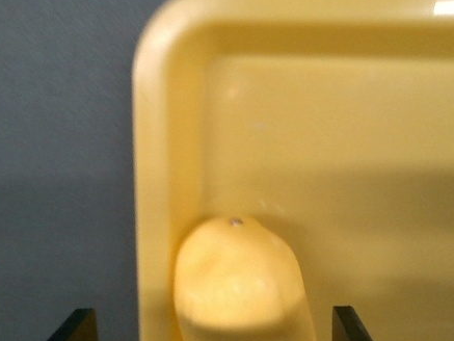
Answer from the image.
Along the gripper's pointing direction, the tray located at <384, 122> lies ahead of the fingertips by 3.5 cm.
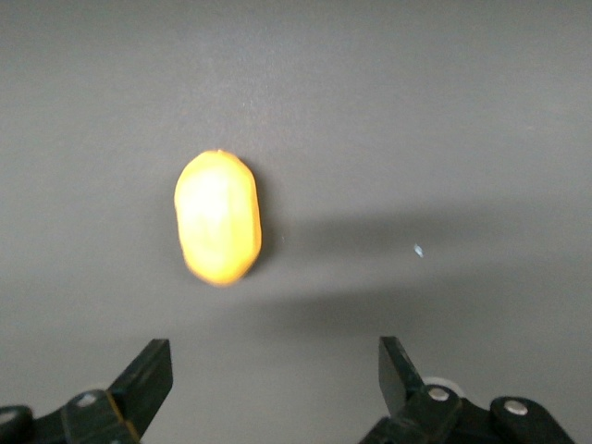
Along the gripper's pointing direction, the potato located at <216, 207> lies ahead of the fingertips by 7.5 cm.
